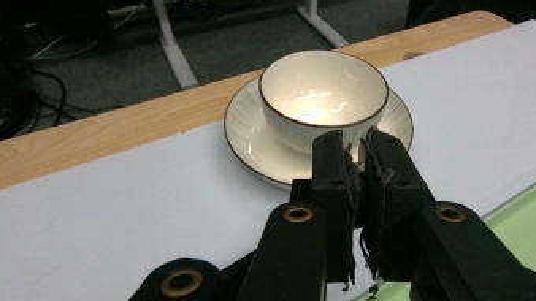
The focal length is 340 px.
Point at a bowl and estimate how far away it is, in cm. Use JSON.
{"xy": [322, 89], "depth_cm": 34.5}
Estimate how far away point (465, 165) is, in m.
0.338
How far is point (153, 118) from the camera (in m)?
0.394
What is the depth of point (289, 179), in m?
0.301
